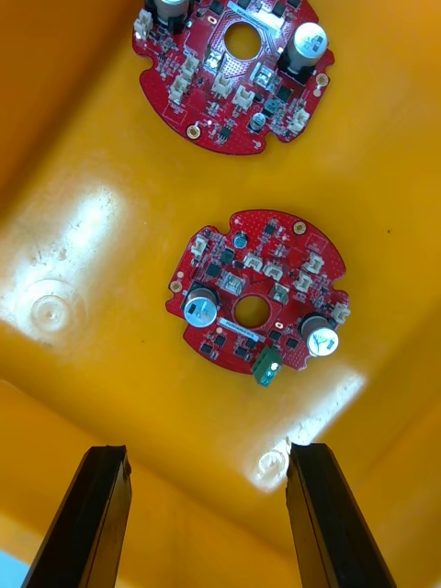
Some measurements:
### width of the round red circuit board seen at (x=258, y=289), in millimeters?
92mm.

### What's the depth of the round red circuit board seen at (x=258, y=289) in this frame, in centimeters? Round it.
19cm.

